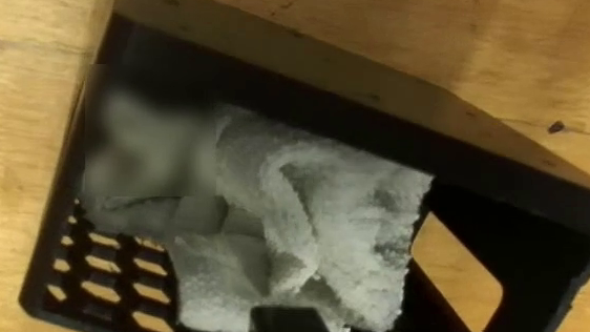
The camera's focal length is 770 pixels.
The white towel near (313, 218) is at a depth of 24.1 cm.
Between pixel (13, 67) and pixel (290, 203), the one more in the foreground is pixel (290, 203).
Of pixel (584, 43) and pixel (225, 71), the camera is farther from pixel (584, 43).
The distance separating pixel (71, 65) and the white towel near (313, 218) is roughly 12.1 cm.
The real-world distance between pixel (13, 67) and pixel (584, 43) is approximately 22.4 cm.
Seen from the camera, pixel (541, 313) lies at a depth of 22.4 cm.
